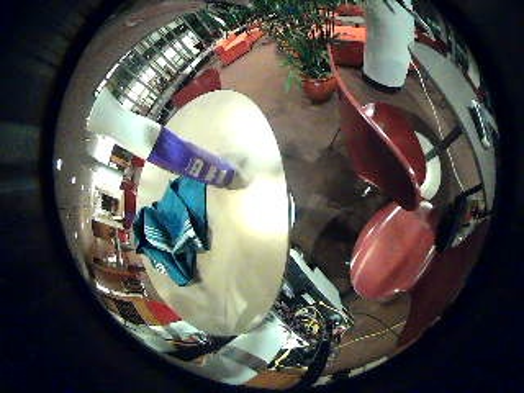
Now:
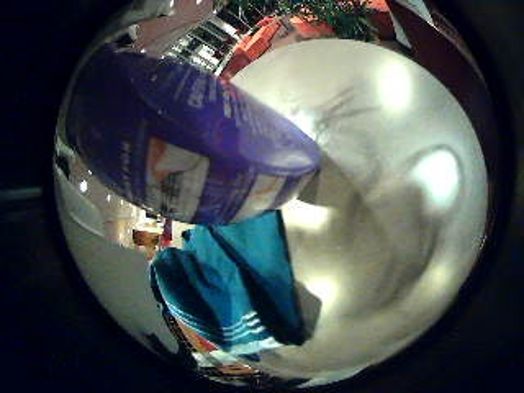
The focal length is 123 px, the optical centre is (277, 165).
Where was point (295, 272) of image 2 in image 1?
[206, 205]
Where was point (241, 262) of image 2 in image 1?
[187, 205]
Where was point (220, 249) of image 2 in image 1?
[179, 201]
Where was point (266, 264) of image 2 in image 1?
[197, 203]
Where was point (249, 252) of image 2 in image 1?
[191, 199]
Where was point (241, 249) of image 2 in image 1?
[188, 199]
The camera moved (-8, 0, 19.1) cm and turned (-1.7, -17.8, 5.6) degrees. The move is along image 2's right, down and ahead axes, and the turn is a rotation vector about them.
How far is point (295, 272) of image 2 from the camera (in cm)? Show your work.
In image 1: (206, 205)
Lens distortion: too large to triangulate
Estimated depth ≈ 8.1 cm
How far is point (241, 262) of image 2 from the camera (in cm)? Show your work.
In image 1: (187, 205)
Lens distortion: too large to triangulate
Estimated depth ≈ 10.8 cm
